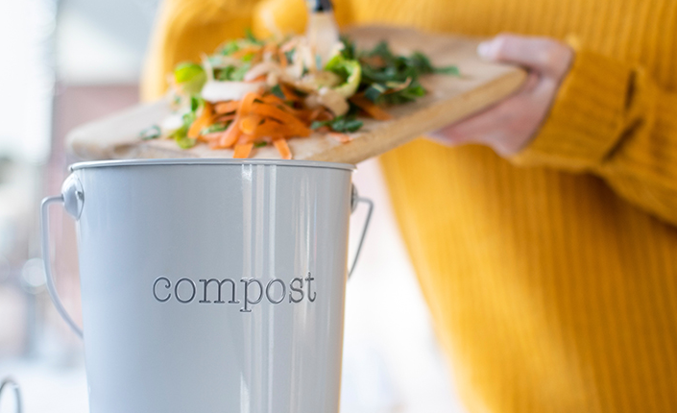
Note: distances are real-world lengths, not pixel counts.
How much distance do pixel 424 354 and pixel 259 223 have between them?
118 centimetres

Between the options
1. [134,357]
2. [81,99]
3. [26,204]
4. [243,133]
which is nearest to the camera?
[134,357]

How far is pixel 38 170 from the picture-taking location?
4.56ft

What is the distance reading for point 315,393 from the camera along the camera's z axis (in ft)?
1.36

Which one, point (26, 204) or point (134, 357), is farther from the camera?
point (26, 204)

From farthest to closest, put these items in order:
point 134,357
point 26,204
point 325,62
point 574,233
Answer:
point 26,204 > point 574,233 > point 325,62 > point 134,357

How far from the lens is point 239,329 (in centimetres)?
39

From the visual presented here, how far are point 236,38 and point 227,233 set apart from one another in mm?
673

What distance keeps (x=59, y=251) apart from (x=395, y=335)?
73 centimetres

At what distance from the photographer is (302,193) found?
394mm

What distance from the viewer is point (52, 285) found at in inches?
18.3

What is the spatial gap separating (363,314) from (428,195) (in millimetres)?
676

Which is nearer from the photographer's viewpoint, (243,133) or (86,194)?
(86,194)

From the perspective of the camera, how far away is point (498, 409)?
883 mm

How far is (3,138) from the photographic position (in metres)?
2.65

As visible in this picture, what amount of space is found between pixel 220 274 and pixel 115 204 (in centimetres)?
7

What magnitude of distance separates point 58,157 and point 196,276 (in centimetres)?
166

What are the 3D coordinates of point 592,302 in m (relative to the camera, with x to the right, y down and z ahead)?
(0.28, 0.10, 0.82)

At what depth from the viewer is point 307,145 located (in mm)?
506

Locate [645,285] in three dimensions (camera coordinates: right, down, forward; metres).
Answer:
(0.33, 0.09, 0.81)

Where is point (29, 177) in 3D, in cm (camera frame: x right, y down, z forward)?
(-61, -6, 152)

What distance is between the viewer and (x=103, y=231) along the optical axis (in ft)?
1.33

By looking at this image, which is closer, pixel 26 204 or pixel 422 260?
pixel 422 260
